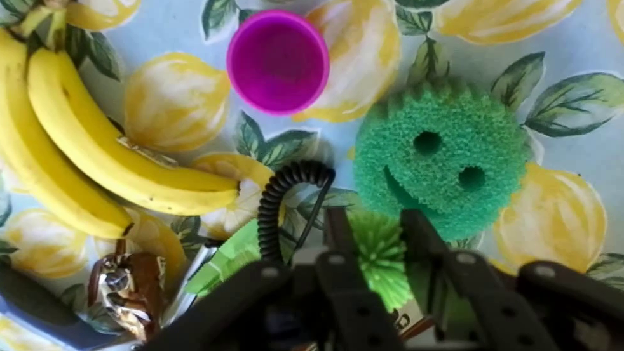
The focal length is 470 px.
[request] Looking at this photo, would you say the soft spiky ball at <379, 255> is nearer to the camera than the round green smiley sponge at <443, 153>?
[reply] yes
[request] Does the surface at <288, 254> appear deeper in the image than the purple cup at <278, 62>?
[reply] yes
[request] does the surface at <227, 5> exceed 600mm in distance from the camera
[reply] no
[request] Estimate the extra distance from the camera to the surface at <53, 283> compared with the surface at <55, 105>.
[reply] 104mm
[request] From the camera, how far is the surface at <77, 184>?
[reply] 329mm
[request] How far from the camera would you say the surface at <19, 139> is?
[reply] 310mm
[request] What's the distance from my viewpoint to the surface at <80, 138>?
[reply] 302mm
